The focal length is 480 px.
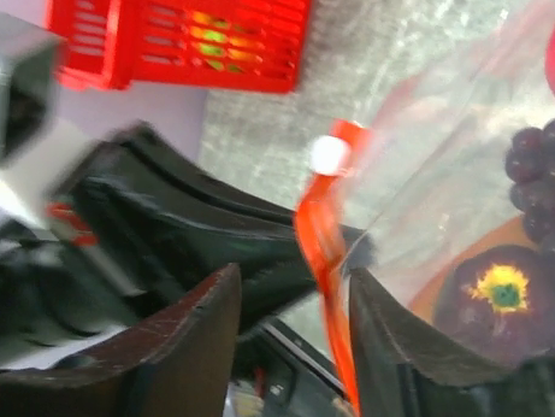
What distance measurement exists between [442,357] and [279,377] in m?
0.57

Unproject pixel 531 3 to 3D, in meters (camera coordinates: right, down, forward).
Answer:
(0.203, -0.164, 0.365)

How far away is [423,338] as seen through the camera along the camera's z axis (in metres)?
0.09

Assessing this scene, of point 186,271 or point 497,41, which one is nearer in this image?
point 186,271

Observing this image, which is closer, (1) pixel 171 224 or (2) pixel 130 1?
(1) pixel 171 224

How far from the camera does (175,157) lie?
0.716ft

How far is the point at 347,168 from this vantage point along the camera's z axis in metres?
0.20

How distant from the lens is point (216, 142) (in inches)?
30.70

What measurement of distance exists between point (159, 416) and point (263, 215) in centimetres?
14.4

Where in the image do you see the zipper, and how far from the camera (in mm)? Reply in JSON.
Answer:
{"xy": [322, 232], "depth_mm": 205}

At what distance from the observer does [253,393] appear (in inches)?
25.83

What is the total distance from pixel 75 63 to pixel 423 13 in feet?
1.63

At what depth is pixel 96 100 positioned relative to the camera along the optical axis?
2.432ft

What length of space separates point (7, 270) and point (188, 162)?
0.10 meters

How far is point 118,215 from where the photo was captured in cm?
18.7

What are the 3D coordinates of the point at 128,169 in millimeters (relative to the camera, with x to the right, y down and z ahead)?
(-58, -15, 190)

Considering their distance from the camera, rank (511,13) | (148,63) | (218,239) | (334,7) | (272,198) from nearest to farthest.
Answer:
(218,239), (511,13), (148,63), (334,7), (272,198)

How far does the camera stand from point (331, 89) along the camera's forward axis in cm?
55.6
